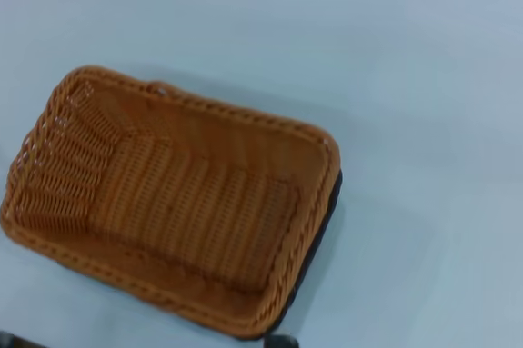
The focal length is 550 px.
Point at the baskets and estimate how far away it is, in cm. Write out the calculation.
Location: (177, 201)
Edges: (31, 130), (315, 250)
Apparent span = sqrt((315 - 31)**2 + (250 - 130)**2) = 308 px
Actual span ~ 31.1 cm
Distance from the camera = focal length * actual span / apparent span = 550 * 31.1 / 308 = 55.5 cm
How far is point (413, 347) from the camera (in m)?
0.555
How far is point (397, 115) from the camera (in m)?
0.639
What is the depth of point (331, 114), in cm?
65.5
